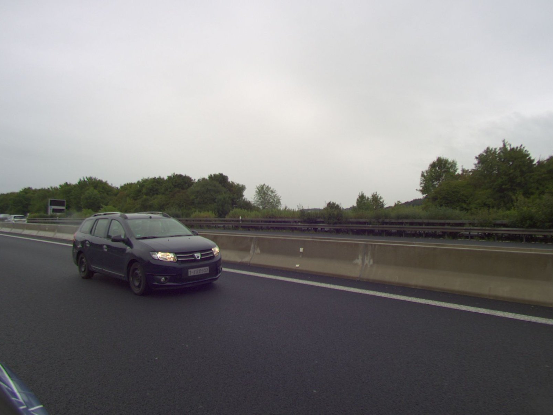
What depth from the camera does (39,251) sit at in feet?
48.9

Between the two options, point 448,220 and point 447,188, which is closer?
point 448,220

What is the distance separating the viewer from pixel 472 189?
4300 cm

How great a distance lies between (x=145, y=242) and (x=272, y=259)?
343 centimetres

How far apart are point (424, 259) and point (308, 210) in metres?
22.7

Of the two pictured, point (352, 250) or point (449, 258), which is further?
point (352, 250)

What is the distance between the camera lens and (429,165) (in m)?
54.9

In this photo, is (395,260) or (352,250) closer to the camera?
(395,260)

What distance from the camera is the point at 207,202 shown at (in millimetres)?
79870

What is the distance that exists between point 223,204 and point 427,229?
58.9 metres

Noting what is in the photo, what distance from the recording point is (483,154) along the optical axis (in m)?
42.9

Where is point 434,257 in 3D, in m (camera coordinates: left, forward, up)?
(-3.08, 6.67, -0.95)

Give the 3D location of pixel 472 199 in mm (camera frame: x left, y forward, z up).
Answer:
(-24064, 42062, 973)

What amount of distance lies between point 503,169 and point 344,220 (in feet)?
85.3

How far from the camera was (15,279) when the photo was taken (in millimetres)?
8194

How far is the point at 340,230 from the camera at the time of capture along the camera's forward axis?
2690 centimetres

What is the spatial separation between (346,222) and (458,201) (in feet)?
80.9

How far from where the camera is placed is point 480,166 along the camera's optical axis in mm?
43383

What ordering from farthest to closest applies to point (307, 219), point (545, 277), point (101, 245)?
point (307, 219)
point (101, 245)
point (545, 277)

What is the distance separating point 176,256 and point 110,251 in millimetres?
1299

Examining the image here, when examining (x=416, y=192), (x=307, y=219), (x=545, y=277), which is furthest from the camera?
(x=416, y=192)

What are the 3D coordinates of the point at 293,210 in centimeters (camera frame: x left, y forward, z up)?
(-153, 2995, -23)

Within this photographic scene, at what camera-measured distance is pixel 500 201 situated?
40027 mm
